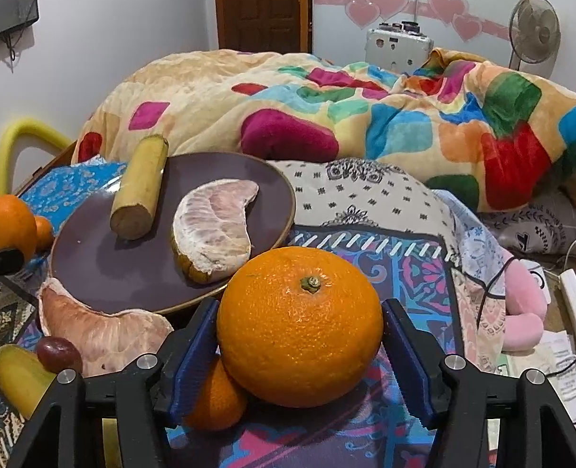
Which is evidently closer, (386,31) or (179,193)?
(179,193)

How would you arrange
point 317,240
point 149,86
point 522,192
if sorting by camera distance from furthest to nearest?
point 149,86
point 522,192
point 317,240

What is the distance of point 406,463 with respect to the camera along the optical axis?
0.090 meters

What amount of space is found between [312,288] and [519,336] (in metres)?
0.348

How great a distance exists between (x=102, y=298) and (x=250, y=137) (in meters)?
0.331

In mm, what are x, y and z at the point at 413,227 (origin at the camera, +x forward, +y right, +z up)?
(202, 92, 5)

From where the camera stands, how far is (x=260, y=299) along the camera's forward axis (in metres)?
0.098

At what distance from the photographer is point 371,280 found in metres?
0.171

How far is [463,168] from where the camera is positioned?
0.392m

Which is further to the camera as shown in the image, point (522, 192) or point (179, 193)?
point (522, 192)

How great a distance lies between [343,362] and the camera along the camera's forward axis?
0.089m

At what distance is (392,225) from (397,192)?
0.132 ft

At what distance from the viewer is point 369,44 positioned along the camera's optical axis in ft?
4.343

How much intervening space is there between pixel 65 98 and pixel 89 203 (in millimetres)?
1382

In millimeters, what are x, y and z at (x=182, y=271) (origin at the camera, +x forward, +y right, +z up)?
(172, -65, -23)

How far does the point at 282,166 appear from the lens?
27.5cm

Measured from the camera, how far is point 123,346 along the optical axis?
11.0 centimetres

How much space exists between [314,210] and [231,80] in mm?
597

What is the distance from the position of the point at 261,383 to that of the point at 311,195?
0.173m

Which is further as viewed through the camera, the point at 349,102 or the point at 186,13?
the point at 186,13

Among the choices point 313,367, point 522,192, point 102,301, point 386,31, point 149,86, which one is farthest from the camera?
point 386,31

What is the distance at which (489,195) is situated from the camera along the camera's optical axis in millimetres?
390

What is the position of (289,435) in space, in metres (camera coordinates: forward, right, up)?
(0.107, 0.000, -0.088)
